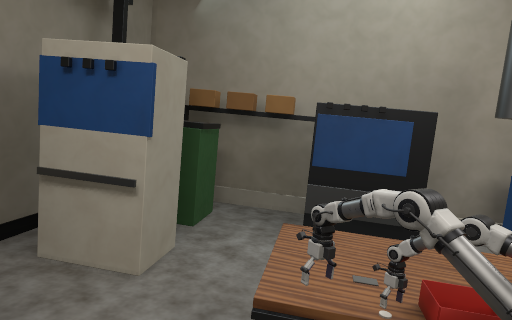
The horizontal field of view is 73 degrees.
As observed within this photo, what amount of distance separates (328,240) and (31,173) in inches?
161.64

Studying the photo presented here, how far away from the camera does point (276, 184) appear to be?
6.132 meters

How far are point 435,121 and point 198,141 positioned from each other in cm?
303.8

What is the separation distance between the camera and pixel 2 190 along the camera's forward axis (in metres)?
3.671

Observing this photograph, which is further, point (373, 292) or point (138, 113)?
point (138, 113)

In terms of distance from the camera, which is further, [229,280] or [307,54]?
[307,54]

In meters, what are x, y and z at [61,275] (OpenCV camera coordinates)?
(-1.743, 1.035, 3.086)

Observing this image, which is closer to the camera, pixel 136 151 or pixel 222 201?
pixel 136 151

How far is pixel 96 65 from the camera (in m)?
3.075

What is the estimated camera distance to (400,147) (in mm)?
4397

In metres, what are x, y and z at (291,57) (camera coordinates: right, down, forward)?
(0.605, -1.747, 5.870)

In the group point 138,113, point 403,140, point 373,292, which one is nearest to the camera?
point 373,292

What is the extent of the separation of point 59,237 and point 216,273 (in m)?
1.554

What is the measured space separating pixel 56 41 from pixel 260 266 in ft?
9.650

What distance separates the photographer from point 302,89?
231.77 inches

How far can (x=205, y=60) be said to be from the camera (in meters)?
6.156

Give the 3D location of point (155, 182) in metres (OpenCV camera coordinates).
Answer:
(-0.965, 0.216, 3.307)

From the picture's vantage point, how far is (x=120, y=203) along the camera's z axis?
316.3cm

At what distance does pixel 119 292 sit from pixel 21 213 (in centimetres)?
192.9

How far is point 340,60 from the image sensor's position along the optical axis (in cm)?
572.5

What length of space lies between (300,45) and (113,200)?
4076 mm

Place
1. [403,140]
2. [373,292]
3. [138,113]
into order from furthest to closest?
[403,140]
[138,113]
[373,292]

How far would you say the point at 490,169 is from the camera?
214.96 inches
